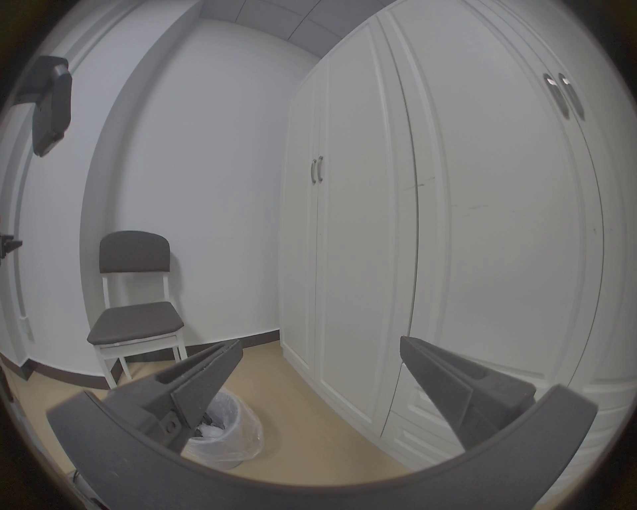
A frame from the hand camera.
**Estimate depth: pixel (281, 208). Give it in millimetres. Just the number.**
963

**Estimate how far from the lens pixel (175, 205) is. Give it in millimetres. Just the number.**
806

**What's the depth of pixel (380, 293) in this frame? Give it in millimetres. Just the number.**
446

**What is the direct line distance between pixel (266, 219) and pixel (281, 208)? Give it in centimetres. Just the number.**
25.1

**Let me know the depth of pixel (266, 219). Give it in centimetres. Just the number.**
116.5

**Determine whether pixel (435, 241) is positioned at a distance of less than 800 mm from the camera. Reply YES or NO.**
YES

